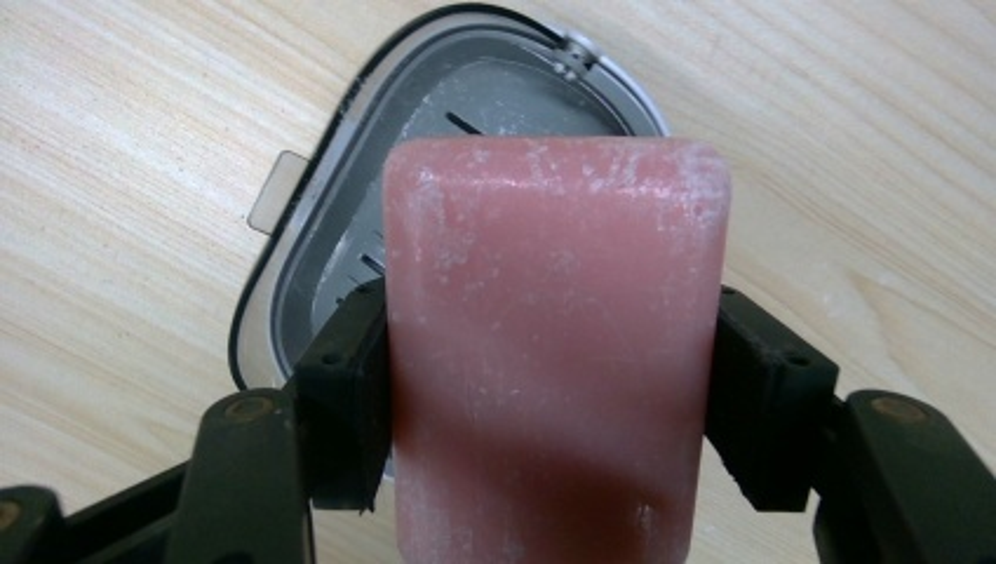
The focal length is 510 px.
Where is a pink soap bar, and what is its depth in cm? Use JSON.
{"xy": [555, 236], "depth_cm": 7.2}
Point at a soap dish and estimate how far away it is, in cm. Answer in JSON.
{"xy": [478, 74], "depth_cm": 14.1}
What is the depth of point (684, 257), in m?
0.072
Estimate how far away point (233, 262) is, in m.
0.183
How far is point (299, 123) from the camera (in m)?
0.169
